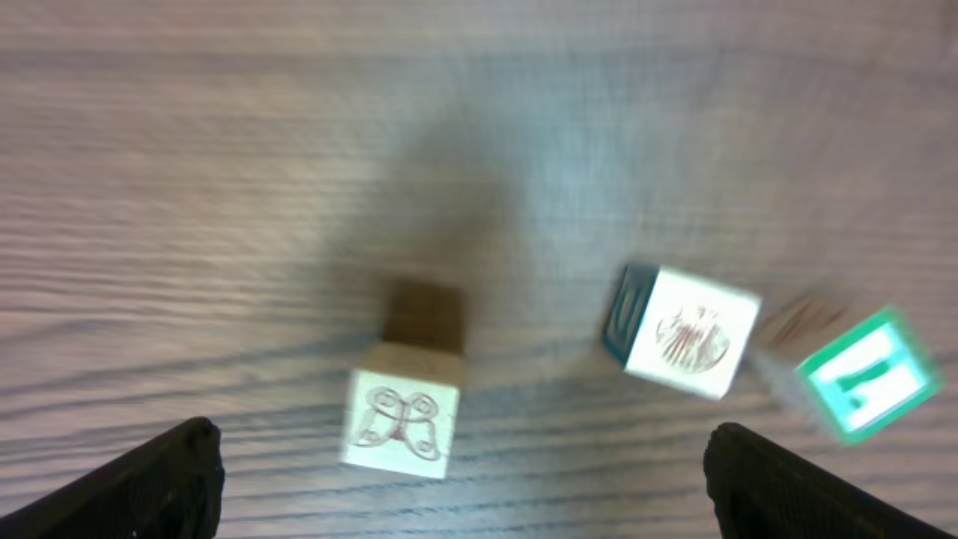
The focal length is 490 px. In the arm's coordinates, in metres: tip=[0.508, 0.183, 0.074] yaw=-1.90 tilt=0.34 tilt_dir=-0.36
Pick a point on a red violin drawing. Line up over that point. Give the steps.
Red violin drawing: pixel (397, 419)
Where the gripper would land: (473, 349)
Offset right in the picture ≈ -0.022 m
Offset up in the picture ≈ -0.014 m
Picture right, in the arm's axes = (cos(yaw), sin(yaw)) = (cos(-1.90), sin(-1.90)) = (-0.323, -0.946)
Picture up, in the arm's axes = (-sin(yaw), cos(yaw)) = (0.946, -0.323)
Move = offset right · picture right + offset up · picture up = -0.022 · (-0.323, -0.946) + (-0.014) · (0.946, -0.323) = (-0.006, 0.025) m
Target = tip + move = (0.508, 0.183) + (-0.006, 0.025) = (0.502, 0.208) m
Distance to move = √((-0.006)² + 0.025²) = 0.026 m
Already lined up (within 0.02 m)? 0.026 ≥ 0.02, so no
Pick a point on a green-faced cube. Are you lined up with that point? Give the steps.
Green-faced cube: pixel (843, 361)
Where the gripper would land: (473, 349)
Offset right in the picture ≈ 0.105 m
Offset up in the picture ≈ 0.005 m (measured parallel to the ground, though from here the point appears below the landing spot)
Picture right, in the arm's axes = (cos(yaw), sin(yaw)) = (cos(-1.90), sin(-1.90)) = (-0.323, -0.946)
Picture up, in the arm's axes = (-sin(yaw), cos(yaw)) = (0.946, -0.323)
Move = offset right · picture right + offset up · picture up = 0.105 · (-0.323, -0.946) + 0.005 · (0.946, -0.323) = (-0.029, -0.101) m
Target = tip + move = (0.508, 0.183) + (-0.029, -0.101) = (0.479, 0.082) m
Distance to move = √((-0.029)² + (-0.101)²) = 0.105 m
Lined up (within 0.02 m)? 0.105 ≥ 0.02, so no
